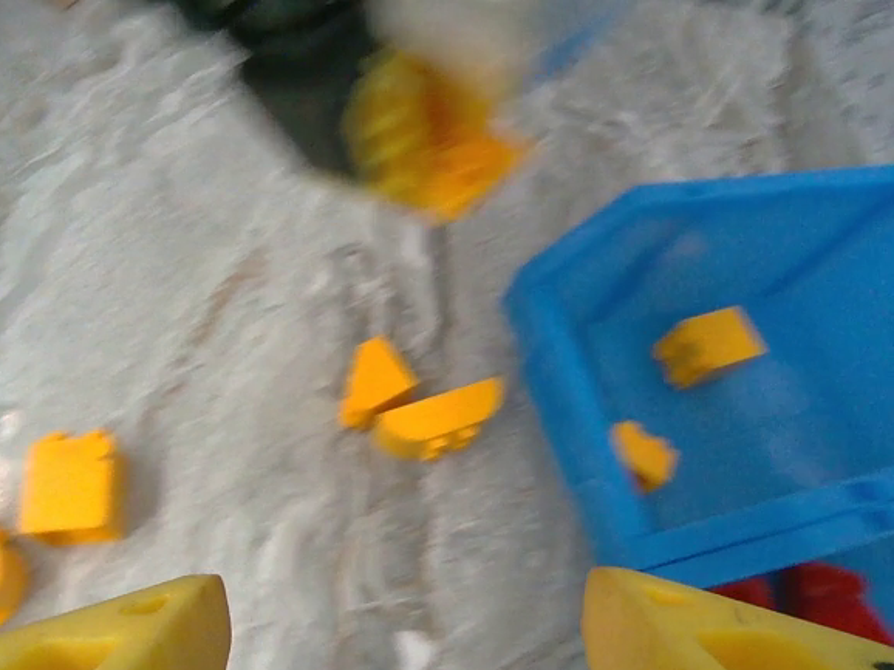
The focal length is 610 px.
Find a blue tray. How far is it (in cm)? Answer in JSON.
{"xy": [781, 483], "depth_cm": 34.0}
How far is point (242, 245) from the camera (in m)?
0.348
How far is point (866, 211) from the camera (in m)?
0.326
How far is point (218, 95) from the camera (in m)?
0.395
